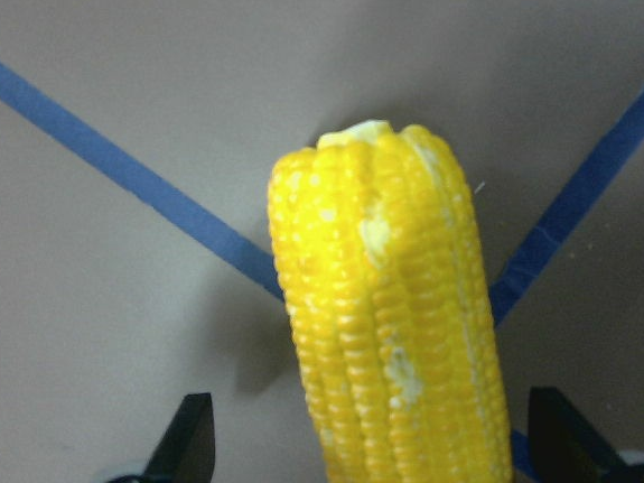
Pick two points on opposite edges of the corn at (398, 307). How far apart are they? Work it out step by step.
Real size ≈ 4.6 cm
Endpoints: (292, 325), (486, 294)
Apparent size = √((486 - 292)² + (325 - 294)²) = 196 px
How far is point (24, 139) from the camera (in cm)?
16.5
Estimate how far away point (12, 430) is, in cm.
17.6
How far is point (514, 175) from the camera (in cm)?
15.4
